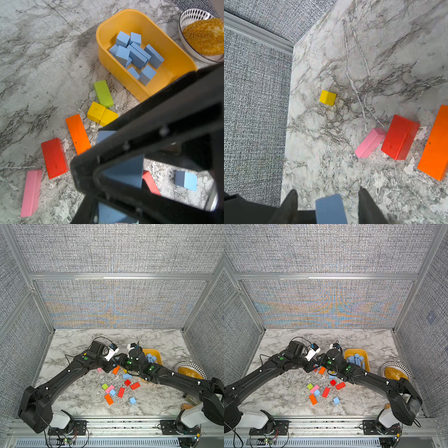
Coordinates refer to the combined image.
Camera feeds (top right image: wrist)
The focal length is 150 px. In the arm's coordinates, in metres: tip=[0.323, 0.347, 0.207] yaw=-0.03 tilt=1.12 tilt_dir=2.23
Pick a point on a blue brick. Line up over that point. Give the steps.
Blue brick: pixel (331, 222)
Going straight down, the gripper lands at: (438, 180)
Error right in the picture ≈ 0.012 m (as if seen from straight overhead; perspective puts the point's pixel left of the landing spot)
Error up in the picture ≈ -0.009 m
Picture right, in the arm's axes = (cos(yaw), sin(yaw)) = (cos(-0.03), sin(-0.03)) = (1.000, -0.030)
Picture up, in the arm's axes = (-sin(yaw), cos(yaw)) = (0.030, 1.000)
Move = error right · picture right + error up · picture up = 0.012 · (1.000, -0.030) + (-0.009) · (0.030, 1.000) = (0.012, -0.009) m
Target = tip + move = (0.323, 0.347) + (0.012, -0.009) = (0.335, 0.338) m
Distance to move = √(0.012² + (-0.009)²) = 0.015 m
Lined up before moving (within 0.02 m)? 0.015 < 0.02, so yes
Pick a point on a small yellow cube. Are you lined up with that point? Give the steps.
Small yellow cube: pixel (327, 97)
Going straight down, the gripper lands at: (438, 180)
Error right in the picture ≈ -0.216 m
Error up in the picture ≈ 0.174 m
Picture right, in the arm's axes = (cos(yaw), sin(yaw)) = (cos(-0.03), sin(-0.03)) = (1.000, -0.030)
Picture up, in the arm's axes = (-sin(yaw), cos(yaw)) = (0.030, 1.000)
Move = error right · picture right + error up · picture up = -0.216 · (1.000, -0.030) + 0.174 · (0.030, 1.000) = (-0.211, 0.180) m
Target = tip + move = (0.323, 0.347) + (-0.211, 0.180) = (0.112, 0.527) m
Distance to move = √((-0.211)² + 0.180²) = 0.277 m
Lined up (within 0.02 m)? 0.277 ≥ 0.02, so no
